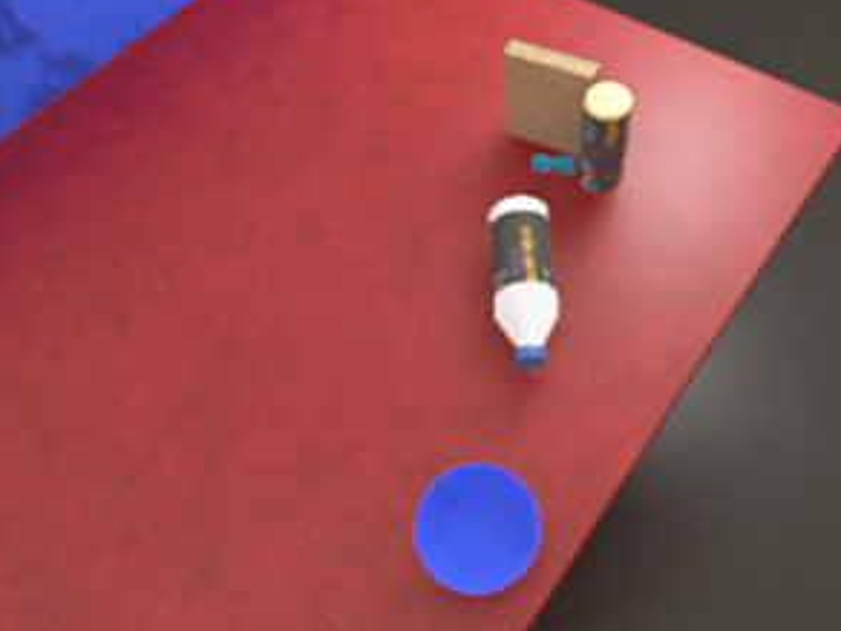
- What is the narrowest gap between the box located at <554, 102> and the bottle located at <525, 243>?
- 116 millimeters
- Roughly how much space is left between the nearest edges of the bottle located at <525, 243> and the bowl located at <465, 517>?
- 107 millimeters
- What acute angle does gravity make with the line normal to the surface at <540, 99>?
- 90°
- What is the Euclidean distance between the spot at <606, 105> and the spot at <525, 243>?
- 170 millimeters
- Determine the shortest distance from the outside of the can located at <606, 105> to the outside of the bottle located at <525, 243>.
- 74 millimeters
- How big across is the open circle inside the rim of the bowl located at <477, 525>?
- 108 millimeters
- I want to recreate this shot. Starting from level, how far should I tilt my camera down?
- 60°
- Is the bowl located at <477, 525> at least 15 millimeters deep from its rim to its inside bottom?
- yes
